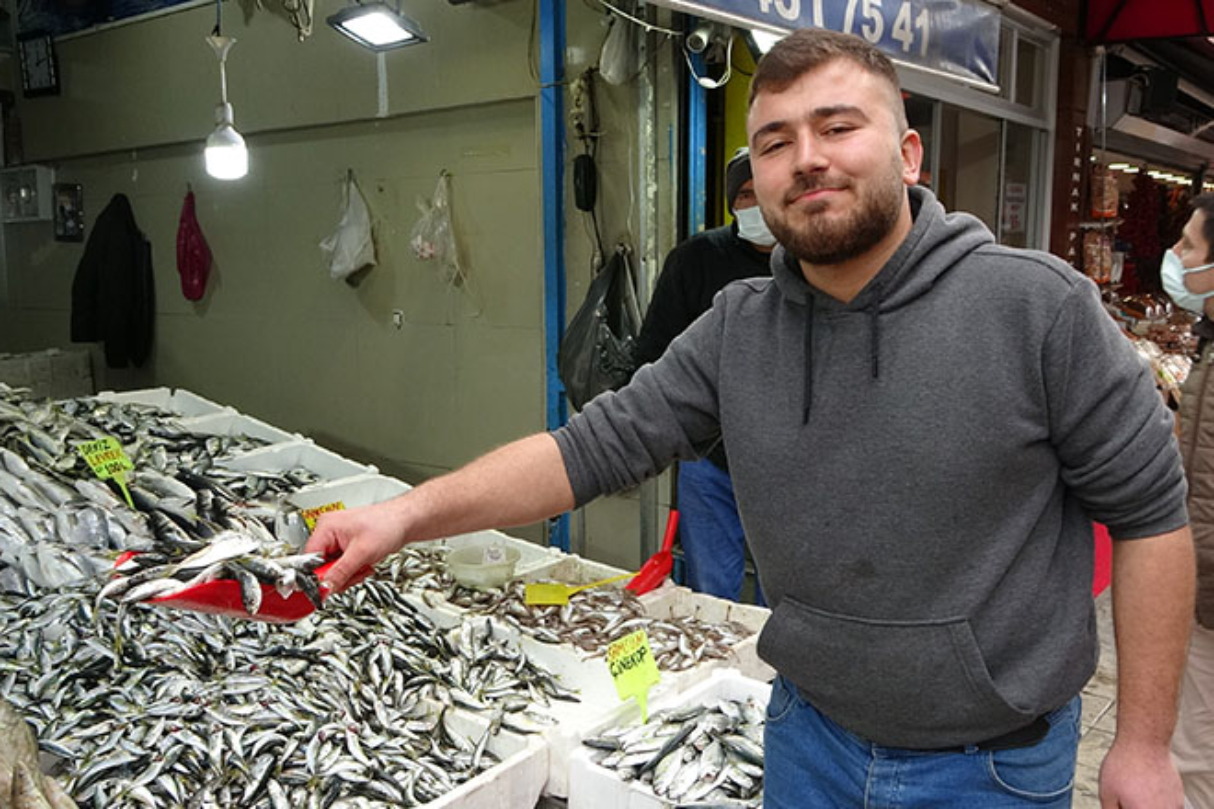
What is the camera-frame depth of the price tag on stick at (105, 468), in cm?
397.1
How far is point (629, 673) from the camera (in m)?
2.746
